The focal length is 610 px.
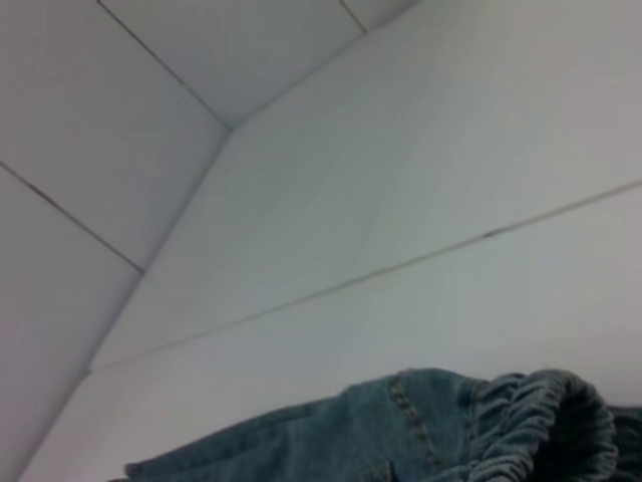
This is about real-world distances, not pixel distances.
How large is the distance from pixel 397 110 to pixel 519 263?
381 millimetres

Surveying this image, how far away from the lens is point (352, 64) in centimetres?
101.8

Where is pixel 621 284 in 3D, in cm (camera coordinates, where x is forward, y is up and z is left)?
(33.9, -2.3, -16.3)

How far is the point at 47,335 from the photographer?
0.904 m

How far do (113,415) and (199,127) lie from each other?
618 millimetres

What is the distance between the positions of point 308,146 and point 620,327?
25.05 inches

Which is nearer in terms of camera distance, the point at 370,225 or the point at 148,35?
the point at 370,225

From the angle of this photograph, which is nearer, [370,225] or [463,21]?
[370,225]

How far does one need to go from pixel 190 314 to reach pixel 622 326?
0.580 metres

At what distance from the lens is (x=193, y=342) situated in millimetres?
728

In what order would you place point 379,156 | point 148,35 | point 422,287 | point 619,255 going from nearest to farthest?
point 619,255 < point 422,287 < point 379,156 < point 148,35

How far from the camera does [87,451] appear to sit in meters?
0.740

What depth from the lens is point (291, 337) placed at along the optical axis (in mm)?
564

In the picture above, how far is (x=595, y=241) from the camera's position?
37.3 centimetres

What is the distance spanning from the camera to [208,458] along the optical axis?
524 millimetres

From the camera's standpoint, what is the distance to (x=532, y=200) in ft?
1.448

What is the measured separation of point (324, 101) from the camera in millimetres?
996

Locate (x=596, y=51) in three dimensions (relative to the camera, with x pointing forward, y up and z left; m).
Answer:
(0.512, 0.160, -0.225)

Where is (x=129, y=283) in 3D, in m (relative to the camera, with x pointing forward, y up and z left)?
(1.016, -0.067, 0.328)

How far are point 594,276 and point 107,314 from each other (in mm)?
808

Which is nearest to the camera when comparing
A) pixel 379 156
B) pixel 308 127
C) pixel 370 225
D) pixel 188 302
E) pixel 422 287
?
pixel 422 287

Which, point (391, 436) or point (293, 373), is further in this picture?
point (293, 373)

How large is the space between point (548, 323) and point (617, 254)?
56 mm
